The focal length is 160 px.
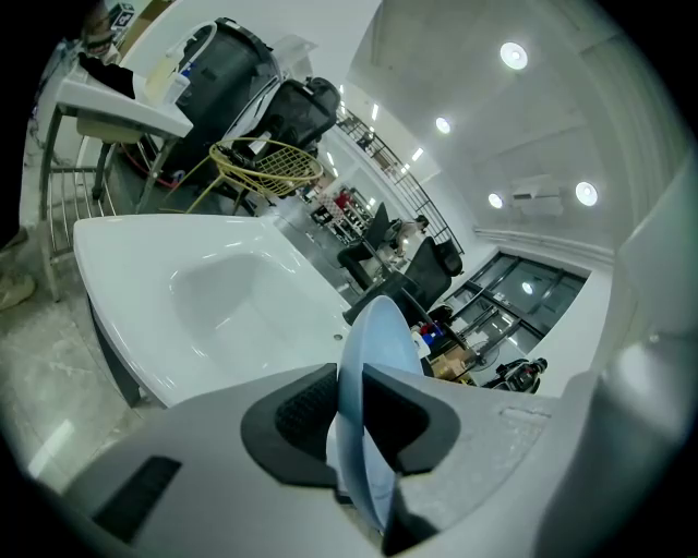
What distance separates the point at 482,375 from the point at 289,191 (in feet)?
14.792

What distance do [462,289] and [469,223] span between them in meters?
2.733

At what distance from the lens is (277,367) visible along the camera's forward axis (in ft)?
0.924

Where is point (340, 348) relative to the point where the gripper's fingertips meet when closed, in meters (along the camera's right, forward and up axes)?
(-0.025, 0.264, -0.104)

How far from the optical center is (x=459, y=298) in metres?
4.708

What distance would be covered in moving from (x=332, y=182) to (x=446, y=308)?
5.463 metres

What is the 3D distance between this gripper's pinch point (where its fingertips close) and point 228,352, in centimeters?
24.0

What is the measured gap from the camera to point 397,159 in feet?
16.268

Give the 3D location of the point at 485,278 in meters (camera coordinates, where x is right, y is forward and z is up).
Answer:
(4.442, 4.418, 0.109)

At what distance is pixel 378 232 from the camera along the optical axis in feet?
4.739

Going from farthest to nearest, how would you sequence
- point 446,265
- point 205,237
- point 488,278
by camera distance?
point 488,278 > point 446,265 > point 205,237

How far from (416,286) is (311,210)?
13.315 feet

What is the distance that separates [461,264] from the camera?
43.61 inches

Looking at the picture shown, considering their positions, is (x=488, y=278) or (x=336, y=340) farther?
(x=488, y=278)

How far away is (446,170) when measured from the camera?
4.823 m

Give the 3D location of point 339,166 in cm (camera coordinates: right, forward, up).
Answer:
(-28.5, 505.6, 403.6)

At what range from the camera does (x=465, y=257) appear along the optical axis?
17.625 ft

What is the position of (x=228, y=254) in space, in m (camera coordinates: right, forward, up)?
(-0.201, 0.241, 0.046)

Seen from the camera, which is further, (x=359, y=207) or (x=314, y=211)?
(x=359, y=207)

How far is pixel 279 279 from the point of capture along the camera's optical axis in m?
0.343

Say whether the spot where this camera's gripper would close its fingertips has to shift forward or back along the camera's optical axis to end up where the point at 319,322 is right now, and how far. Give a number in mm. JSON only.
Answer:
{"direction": "forward", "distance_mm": 259}

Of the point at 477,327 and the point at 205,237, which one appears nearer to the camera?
the point at 205,237

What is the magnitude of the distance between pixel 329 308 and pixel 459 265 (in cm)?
115.6

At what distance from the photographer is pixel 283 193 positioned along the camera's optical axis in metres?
0.680

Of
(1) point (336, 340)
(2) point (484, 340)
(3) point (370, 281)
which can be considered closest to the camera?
(1) point (336, 340)

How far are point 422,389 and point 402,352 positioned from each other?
128 mm

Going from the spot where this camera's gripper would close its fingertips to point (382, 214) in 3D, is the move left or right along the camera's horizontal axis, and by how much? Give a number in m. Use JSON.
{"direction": "right", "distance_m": 0.282}
